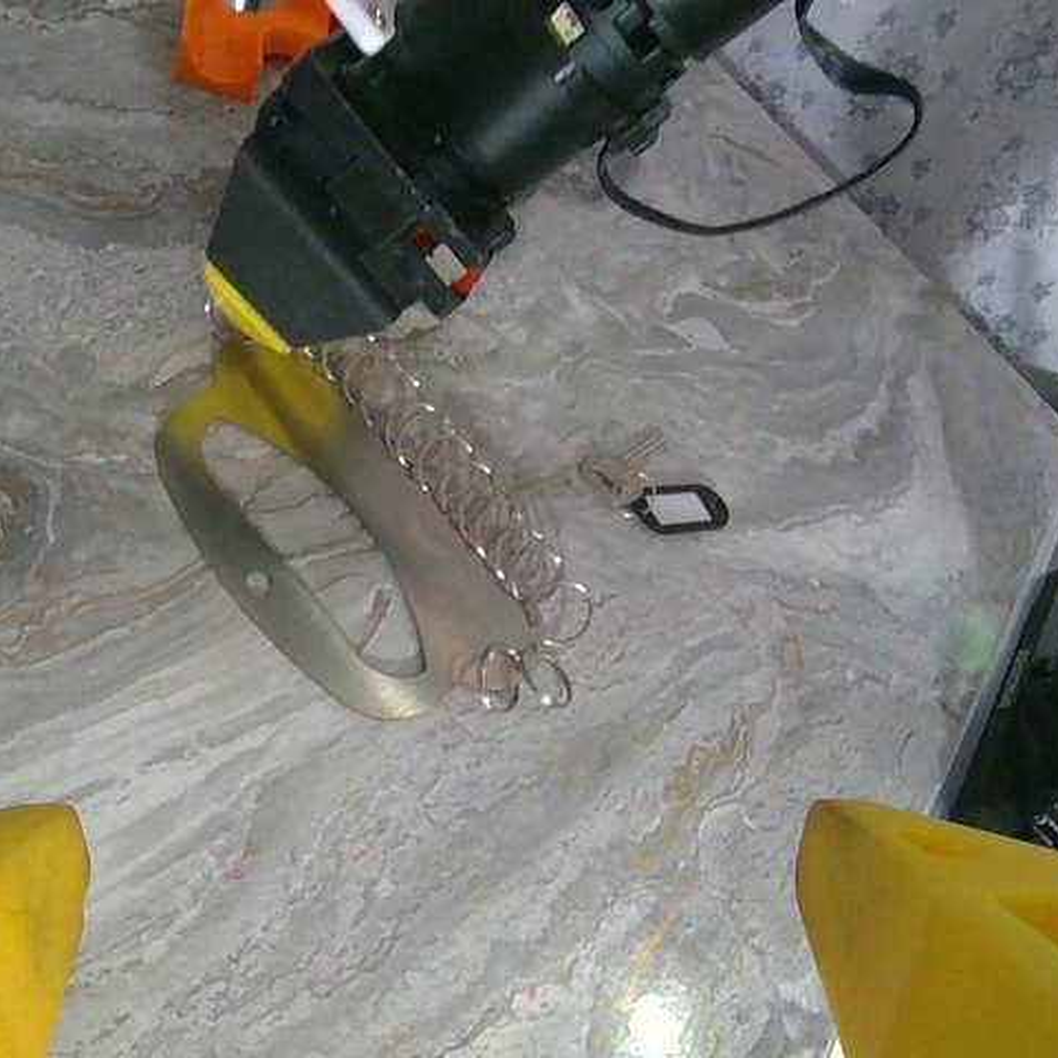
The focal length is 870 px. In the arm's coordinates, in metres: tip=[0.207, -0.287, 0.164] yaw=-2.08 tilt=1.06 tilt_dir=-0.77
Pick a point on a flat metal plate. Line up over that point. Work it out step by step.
Flat metal plate: pixel (351, 660)
Spot straight below the gripper: (190, 968)
Offset right in the picture ≈ 0.036 m
Offset up in the picture ≈ 0.085 m
Picture right, in the arm's axes = (cos(yaw), sin(yaw)) = (cos(-2.08), sin(-2.08)) = (-0.487, -0.873)
Picture up, in the arm's axes = (-sin(yaw), cos(yaw)) = (0.873, -0.487)
Move = offset right × picture right + offset up × picture up = 0.036 × (-0.487, -0.873) + 0.085 × (0.873, -0.487) = (0.057, -0.073) m
Goal = tip + move = (0.207, -0.287) + (0.057, -0.073) = (0.264, -0.360) m
Distance to move = √(0.057² + (-0.073)²) = 0.093 m
Already lined up (within 0.02 m)? 0.093 ≥ 0.02, so no
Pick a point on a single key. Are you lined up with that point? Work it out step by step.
Single key: pixel (660, 497)
Spot straight below the gripper: (190, 968)
Offset right in the picture ≈ 0.161 m
Offset up in the picture ≈ 0.176 m
Picture right, in the arm's axes = (cos(yaw), sin(yaw)) = (cos(-2.08), sin(-2.08)) = (-0.487, -0.873)
Picture up, in the arm's axes = (-sin(yaw), cos(yaw)) = (0.873, -0.487)
Move = offset right × picture right + offset up × picture up = 0.161 × (-0.487, -0.873) + 0.176 × (0.873, -0.487) = (0.075, -0.226) m
Goal = tip + move = (0.207, -0.287) + (0.075, -0.226) = (0.282, -0.513) m
Distance to move = √(0.075² + (-0.226)²) = 0.238 m
Lined up (within 0.02 m)? 0.238 ≥ 0.02, so no
